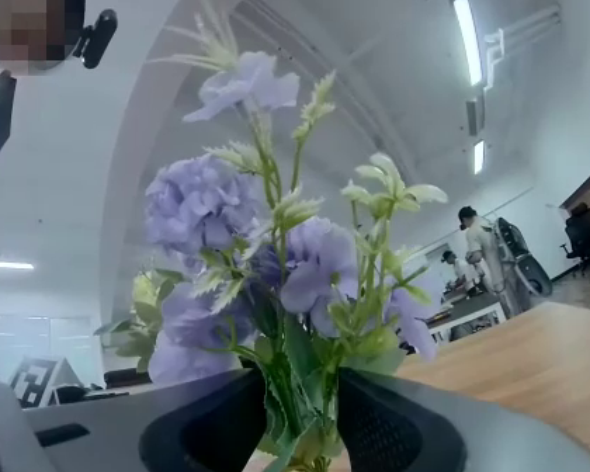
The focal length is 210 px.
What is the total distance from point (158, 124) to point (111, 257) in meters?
1.576

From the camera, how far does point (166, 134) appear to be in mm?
2284

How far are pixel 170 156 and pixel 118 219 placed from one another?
1.482 metres

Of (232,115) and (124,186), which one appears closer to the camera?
(124,186)

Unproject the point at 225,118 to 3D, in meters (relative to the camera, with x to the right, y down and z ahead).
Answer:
(-0.845, -1.456, 2.434)

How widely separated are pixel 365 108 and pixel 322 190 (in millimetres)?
1870

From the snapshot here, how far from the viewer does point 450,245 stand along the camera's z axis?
5.070m

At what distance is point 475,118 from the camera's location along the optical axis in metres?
2.310

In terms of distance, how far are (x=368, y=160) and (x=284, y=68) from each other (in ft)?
7.746

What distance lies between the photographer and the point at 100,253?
1644 mm

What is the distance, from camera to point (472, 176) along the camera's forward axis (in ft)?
14.580

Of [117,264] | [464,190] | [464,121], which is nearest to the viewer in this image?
[117,264]

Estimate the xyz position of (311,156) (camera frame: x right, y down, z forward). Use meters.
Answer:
(0.260, -1.303, 3.424)

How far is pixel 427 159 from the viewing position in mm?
4121

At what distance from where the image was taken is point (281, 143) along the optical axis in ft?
9.957

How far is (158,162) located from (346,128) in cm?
271.7

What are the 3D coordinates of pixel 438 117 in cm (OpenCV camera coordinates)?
(245.9, -213.3, 309.6)

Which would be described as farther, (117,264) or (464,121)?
(464,121)

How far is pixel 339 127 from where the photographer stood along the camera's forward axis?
3.033 meters

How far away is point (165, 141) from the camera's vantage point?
7.709 ft

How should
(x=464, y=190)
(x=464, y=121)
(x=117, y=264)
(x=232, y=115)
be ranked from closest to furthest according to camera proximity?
(x=117, y=264)
(x=232, y=115)
(x=464, y=121)
(x=464, y=190)

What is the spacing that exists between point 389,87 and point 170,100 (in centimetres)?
282.8

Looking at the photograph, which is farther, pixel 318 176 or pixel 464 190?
pixel 464 190
